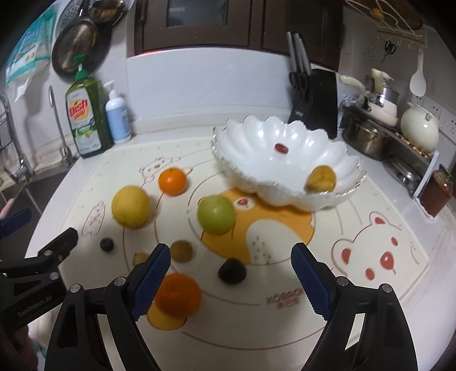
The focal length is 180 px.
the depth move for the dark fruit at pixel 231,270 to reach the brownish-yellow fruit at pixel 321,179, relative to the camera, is farther
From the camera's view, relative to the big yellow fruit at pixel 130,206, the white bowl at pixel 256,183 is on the right.
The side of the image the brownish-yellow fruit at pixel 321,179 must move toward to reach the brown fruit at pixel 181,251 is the left.
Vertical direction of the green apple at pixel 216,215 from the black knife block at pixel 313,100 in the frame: down
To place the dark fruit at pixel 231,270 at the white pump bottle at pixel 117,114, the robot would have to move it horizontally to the left in the image.
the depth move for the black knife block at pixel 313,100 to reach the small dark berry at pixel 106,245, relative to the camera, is closer
